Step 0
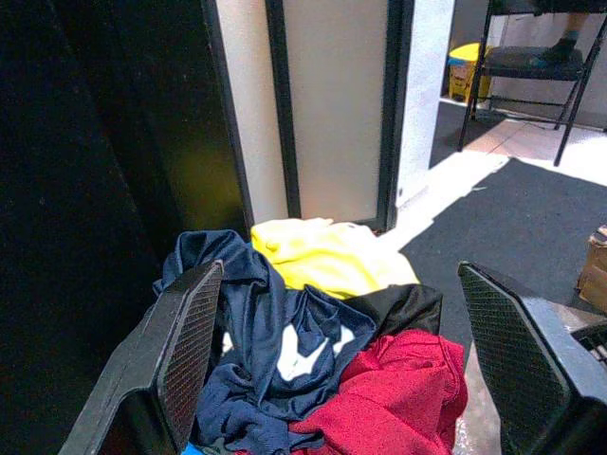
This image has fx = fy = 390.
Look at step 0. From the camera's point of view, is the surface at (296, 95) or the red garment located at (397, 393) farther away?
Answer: the surface at (296, 95)
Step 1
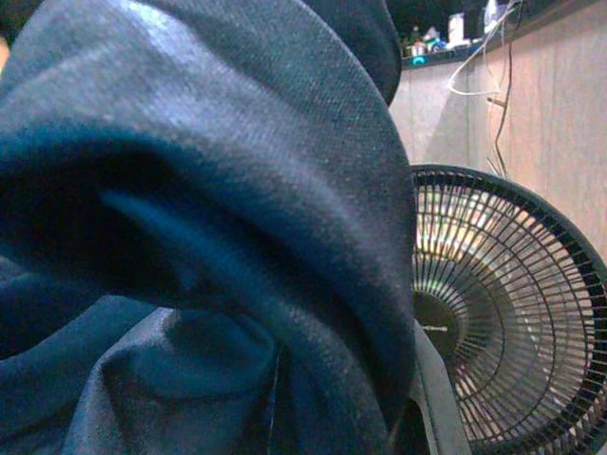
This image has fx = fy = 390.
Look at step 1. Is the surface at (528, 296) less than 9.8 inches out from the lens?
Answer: no
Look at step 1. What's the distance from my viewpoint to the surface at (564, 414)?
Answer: 14.0 inches
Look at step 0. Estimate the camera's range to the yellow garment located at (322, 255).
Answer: 17.3 inches
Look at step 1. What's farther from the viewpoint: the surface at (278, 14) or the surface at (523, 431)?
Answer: the surface at (523, 431)
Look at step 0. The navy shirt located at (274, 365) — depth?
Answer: 13.9 inches
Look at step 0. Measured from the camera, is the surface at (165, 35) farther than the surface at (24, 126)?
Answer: yes
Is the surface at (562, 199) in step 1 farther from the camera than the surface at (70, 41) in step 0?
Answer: yes
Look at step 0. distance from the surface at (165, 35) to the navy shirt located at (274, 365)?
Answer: 13.2 inches
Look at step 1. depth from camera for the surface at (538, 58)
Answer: 32.0 inches
